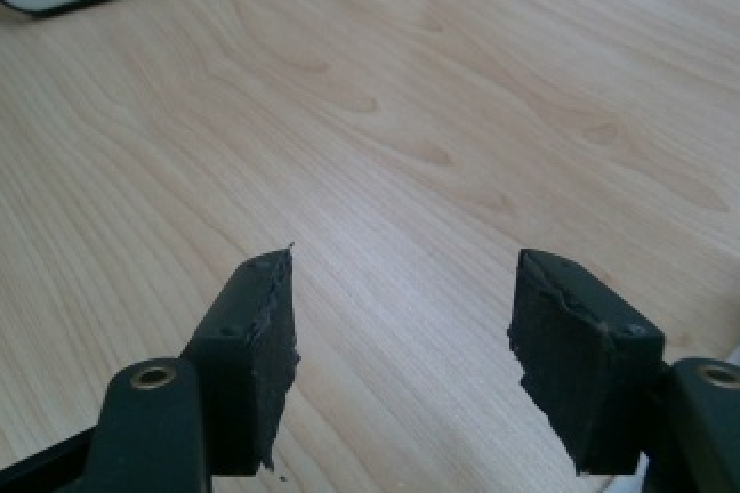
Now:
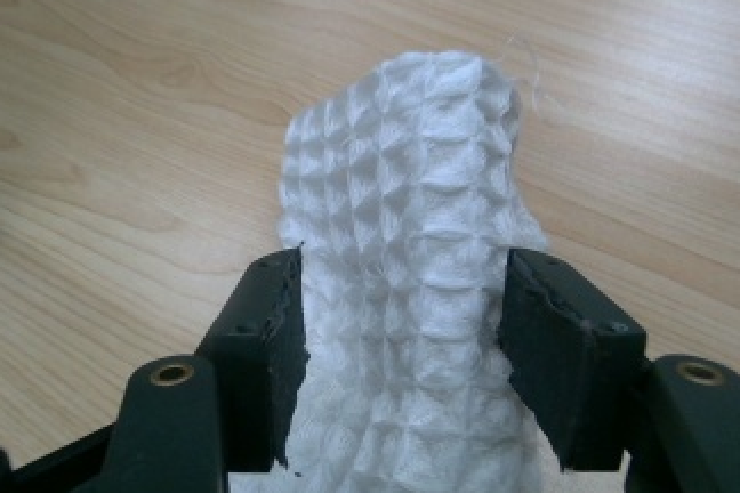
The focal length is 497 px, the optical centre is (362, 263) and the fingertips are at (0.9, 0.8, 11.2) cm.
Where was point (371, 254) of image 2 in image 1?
out of view
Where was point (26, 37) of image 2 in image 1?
[450, 63]
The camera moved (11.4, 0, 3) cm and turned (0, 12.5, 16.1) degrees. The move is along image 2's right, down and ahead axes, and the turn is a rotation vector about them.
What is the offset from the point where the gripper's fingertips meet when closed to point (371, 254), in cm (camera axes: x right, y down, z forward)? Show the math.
Same point in image 1: out of view, so can't triangulate
Depth ≈ 10.8 cm
Right of the camera = (x − centre x) × depth / focal length = (371 − 362) × 10.8 / 497 = 0.2 cm
Down from the camera = (y − centre y) × depth / focal length = (254 − 263) × 10.8 / 497 = -0.2 cm
From the fingertips = (right, down, depth) − fingertips = (0.2, -0.2, 10.8) − (0.9, 0.8, 11.2) = (-0.7, -1.0, -0.4) cm
If I closed now, would that point be between the fingertips? maybe
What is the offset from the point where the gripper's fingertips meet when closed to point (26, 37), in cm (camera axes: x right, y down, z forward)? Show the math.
Same point in image 1: (450, 63)
Lens distortion: small
With the camera's turn undone = (450, 63) rotated by (0, -12.5, -16.1) degrees = (283, 62)
Disparity in x = 283 − 26 = 257 px
Pixels from centre = 283 − 362 = -79 px
Depth = (focal length × move right − pixels from centre × move ahead) / disparity = (497 × 11.4 − (-79) × 3) / 257 = (5665.8 − (-237)) / 257 = 5902.8 / 257 = 23.0 cm
Right of the camera ≈ -15.7 cm
Down from the camera ≈ -10.6 cm
From the fingertips = (right, down, depth) − fingertips = (-15.7, -10.6, 23.0) − (0.9, 0.8, 11.2) = (-16.6, -11.4, 11.8) cm
If I closed now, would that point be between the fingertips? no
